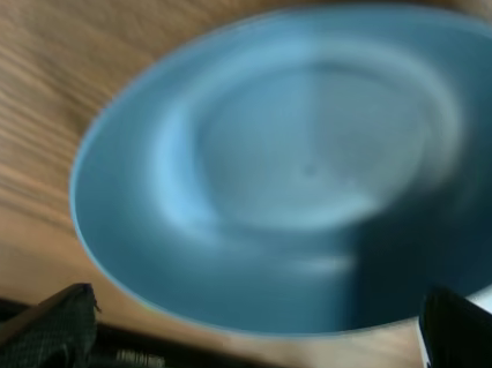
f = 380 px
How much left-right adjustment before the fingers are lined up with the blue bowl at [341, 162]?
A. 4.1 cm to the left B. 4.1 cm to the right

B. 4.1 cm to the right

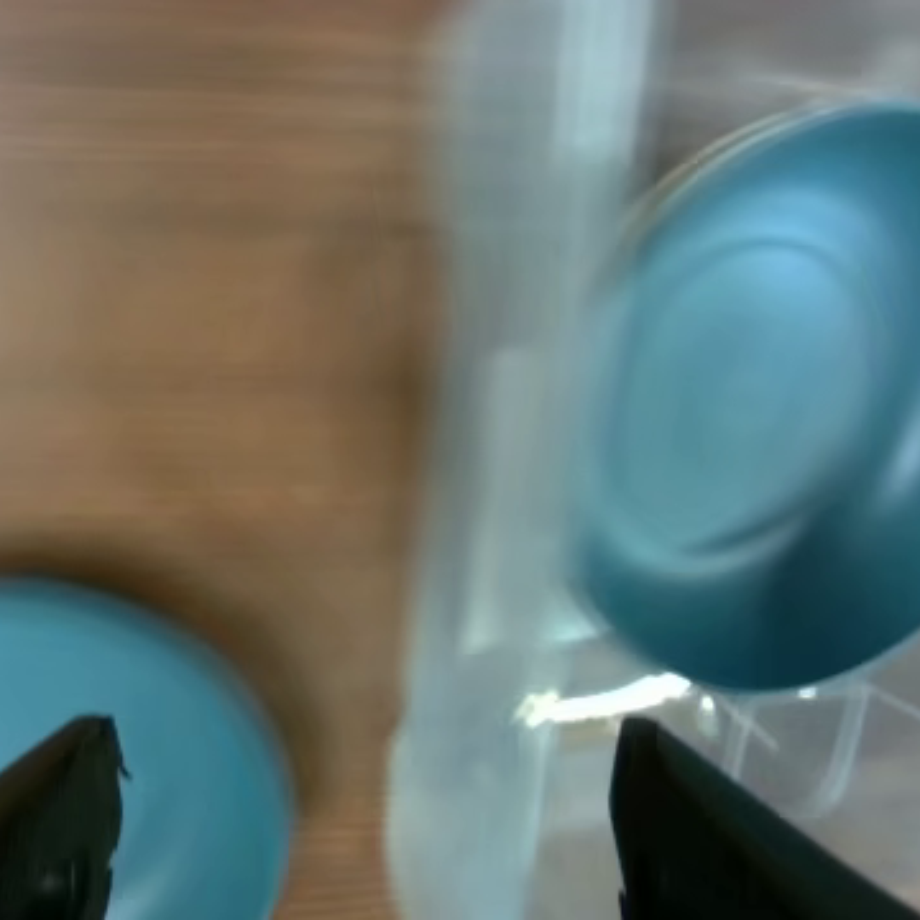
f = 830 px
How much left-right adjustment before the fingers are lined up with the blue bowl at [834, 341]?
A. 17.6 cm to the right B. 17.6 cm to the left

A. 17.6 cm to the right

